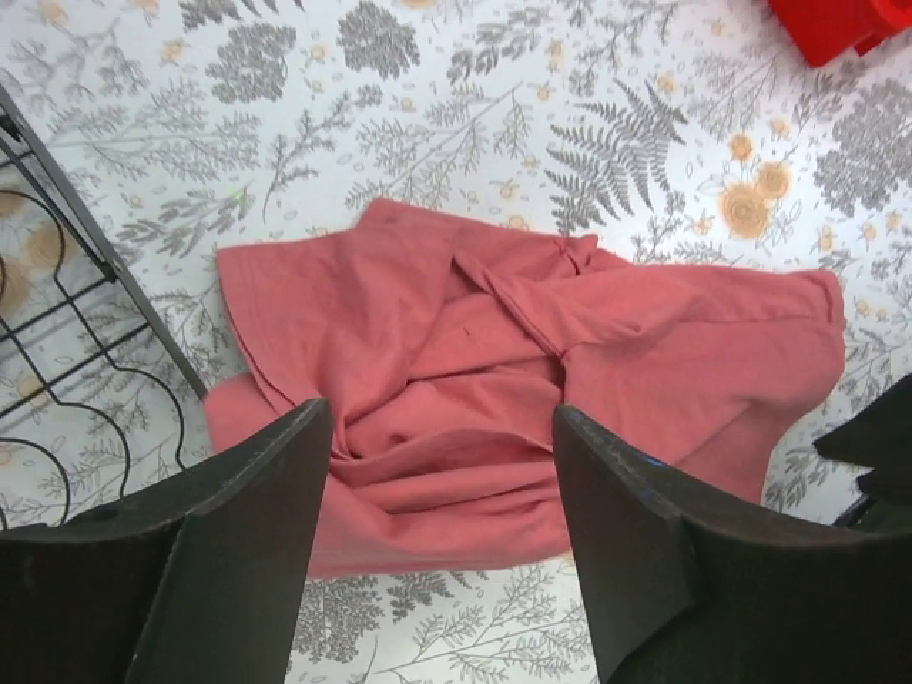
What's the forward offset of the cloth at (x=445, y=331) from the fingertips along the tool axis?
The cloth at (x=445, y=331) is 6 in ahead.

